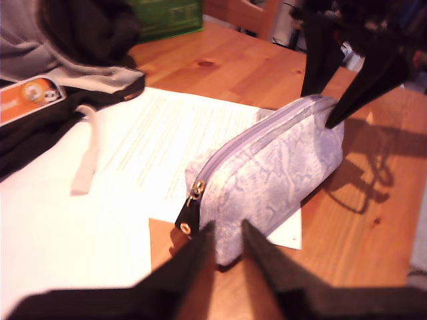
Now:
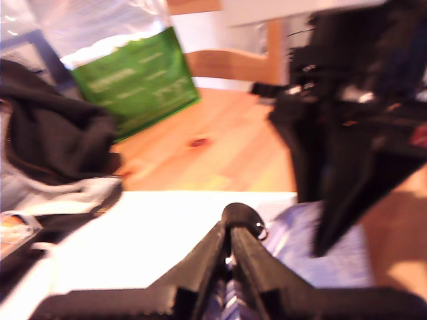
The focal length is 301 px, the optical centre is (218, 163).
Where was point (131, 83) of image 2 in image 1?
out of view
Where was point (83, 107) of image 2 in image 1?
[116, 0]
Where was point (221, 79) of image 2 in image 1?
[216, 17]
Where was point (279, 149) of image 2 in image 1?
[275, 83]
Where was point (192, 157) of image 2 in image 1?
[202, 73]
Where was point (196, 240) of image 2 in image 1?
[217, 129]
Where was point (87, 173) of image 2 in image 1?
[113, 61]
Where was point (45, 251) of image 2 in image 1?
[81, 115]
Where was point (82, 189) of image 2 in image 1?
[108, 73]
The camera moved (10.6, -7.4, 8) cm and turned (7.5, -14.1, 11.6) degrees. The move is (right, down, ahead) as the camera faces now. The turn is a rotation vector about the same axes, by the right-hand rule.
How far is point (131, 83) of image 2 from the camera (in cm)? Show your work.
Same point in image 1: out of view, so can't triangulate
Depth ≈ 45.5 cm
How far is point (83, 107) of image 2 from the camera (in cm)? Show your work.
Same point in image 1: (116, 0)
Lens distortion: small
Without the rotation = (116, 0) rotated by (-7.5, 14.1, -11.6) degrees = (173, 69)
Parallax in x = 173 − 83 = 90 px
Pixels from centre = 173 − 218 = -45 px
Depth = (focal length × move right − pixels from centre × move ahead) ÷ parallax = (301 × 10.6 − (-45) × 8) ÷ 90 = (3190.6 − (-360)) ÷ 90 = 3550.6 ÷ 90 = 39.5 cm
